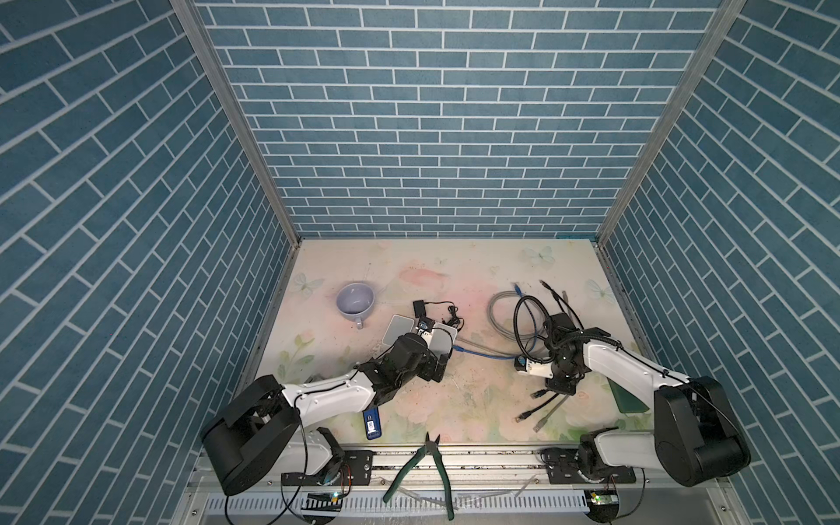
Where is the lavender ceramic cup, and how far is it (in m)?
(355, 301), 1.034 m
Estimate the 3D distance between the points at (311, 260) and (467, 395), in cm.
73.0
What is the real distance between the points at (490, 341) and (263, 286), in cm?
75.4
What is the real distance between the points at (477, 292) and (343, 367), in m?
0.478
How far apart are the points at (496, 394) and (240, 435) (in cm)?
61.6
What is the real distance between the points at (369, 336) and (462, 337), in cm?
28.1
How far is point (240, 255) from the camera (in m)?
0.935
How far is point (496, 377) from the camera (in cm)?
90.0
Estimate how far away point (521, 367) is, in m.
0.811
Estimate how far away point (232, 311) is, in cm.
89.1
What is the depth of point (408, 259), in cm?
117.8
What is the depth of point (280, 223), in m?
1.183
